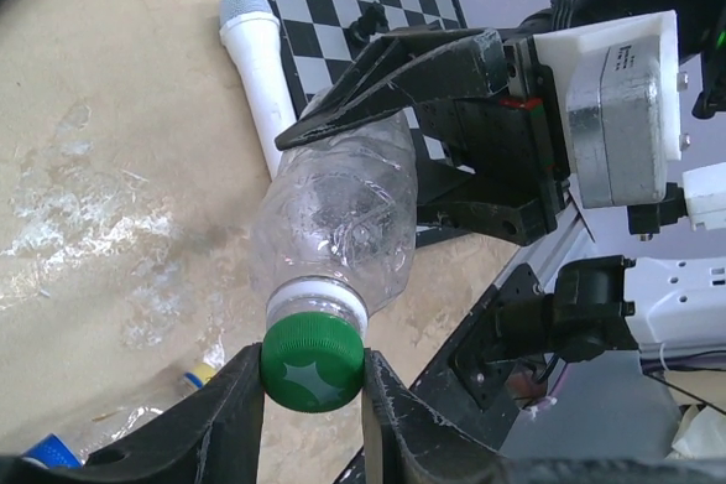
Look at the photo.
which way to nudge the arm for the white microphone, left or right Answer: Left for the white microphone.
What forward distance along the approach axis separates the fingertips from the white microphone? Answer: Approximately 31.6 centimetres.
What's the fingertip-to-target distance if the target is the green cap seen at (312, 350)? Answer: Roughly 2.2 centimetres.
